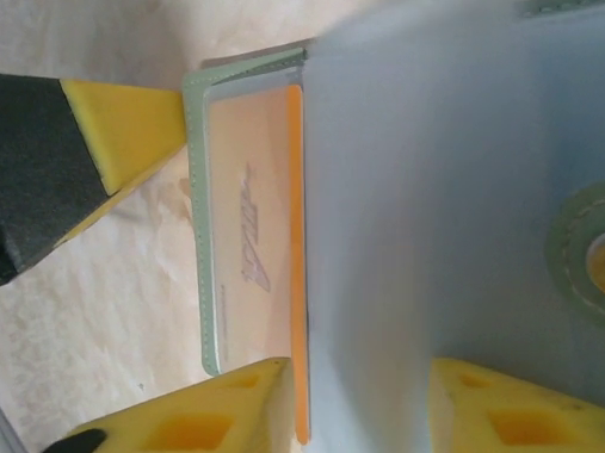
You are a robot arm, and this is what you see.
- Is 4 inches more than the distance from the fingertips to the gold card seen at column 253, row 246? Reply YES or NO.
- YES
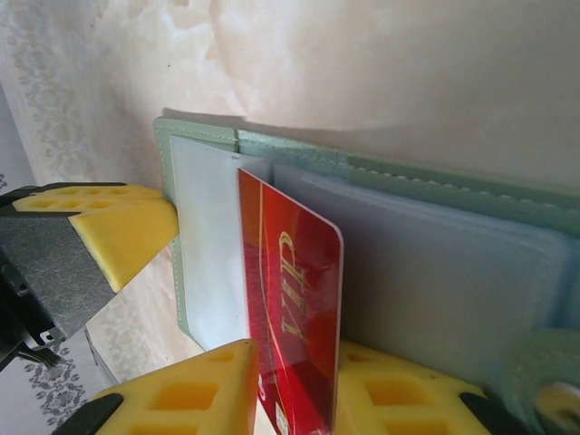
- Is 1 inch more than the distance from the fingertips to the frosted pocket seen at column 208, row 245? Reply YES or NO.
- NO
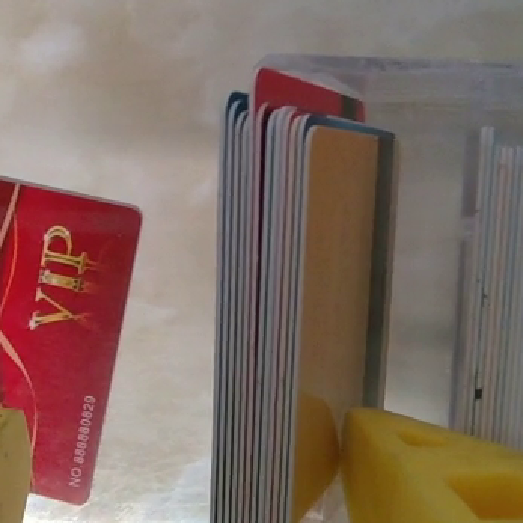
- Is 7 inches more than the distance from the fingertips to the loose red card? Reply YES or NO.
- YES
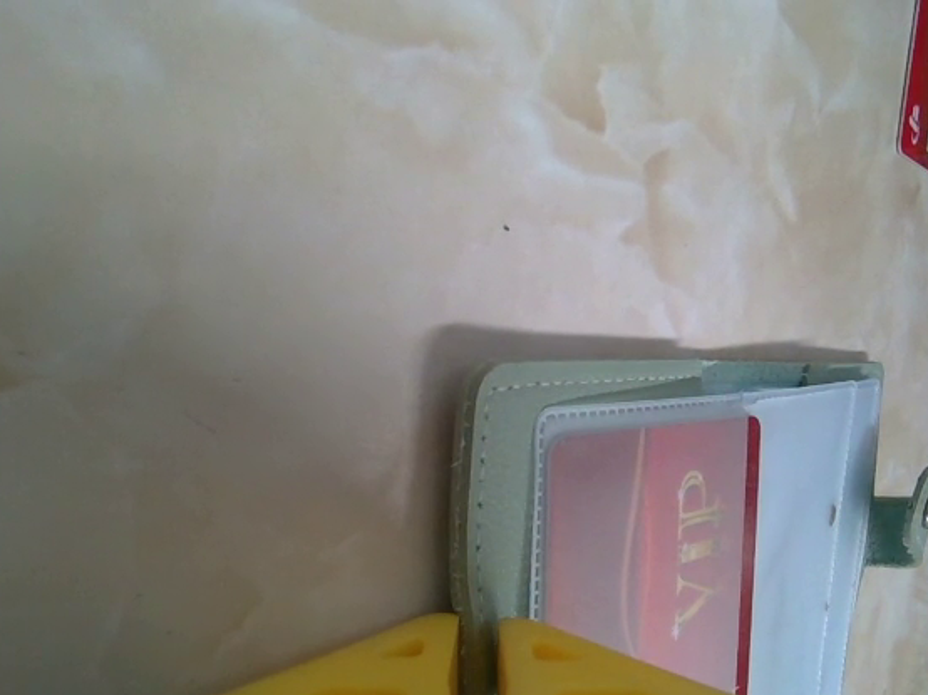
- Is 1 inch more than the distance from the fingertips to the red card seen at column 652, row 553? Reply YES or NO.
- NO
